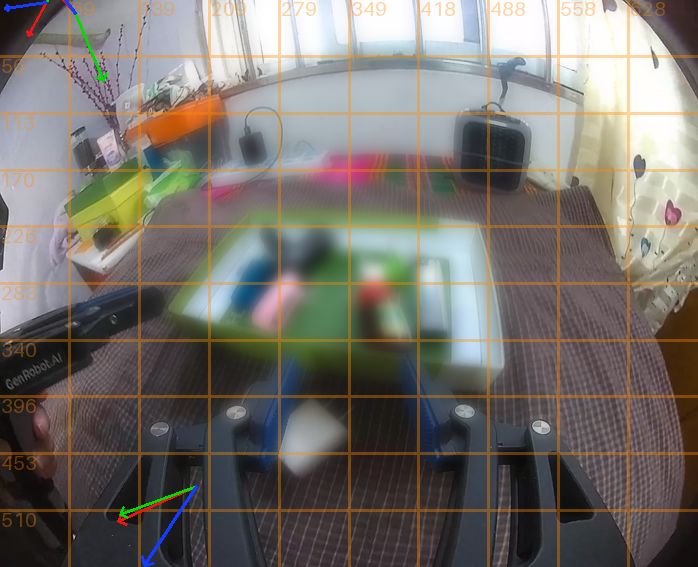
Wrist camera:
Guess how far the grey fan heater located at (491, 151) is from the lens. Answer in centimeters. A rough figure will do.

about 30cm

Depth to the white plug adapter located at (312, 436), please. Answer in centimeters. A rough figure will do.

about 13cm

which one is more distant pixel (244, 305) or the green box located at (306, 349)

pixel (244, 305)

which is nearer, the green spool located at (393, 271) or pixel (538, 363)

pixel (538, 363)

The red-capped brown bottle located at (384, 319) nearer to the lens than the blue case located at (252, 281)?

yes

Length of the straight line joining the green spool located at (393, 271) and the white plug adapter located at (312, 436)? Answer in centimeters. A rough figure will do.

about 13cm

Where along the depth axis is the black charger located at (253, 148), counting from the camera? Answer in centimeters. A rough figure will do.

about 46cm

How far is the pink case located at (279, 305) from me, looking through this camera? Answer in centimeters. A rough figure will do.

about 19cm

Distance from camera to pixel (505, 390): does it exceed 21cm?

no

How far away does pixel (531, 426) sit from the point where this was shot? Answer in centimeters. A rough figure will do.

about 6cm

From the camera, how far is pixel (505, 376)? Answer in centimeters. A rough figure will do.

about 16cm

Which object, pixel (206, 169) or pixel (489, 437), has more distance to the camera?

pixel (206, 169)

